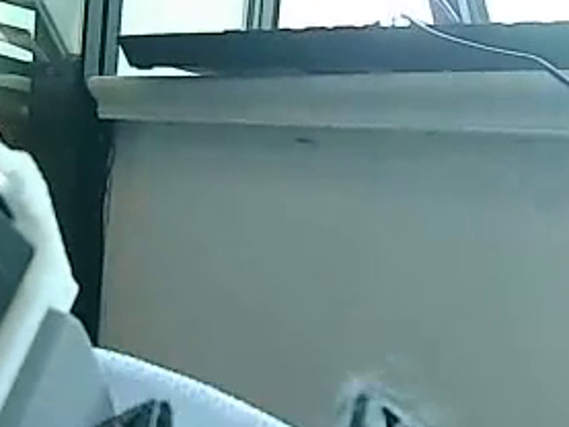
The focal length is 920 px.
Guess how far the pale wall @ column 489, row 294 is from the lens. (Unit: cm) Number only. 48
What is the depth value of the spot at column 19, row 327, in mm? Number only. 125
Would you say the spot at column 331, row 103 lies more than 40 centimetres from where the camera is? Yes
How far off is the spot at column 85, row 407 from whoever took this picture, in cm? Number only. 14
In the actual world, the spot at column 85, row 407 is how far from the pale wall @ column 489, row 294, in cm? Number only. 37
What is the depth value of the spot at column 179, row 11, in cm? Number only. 74
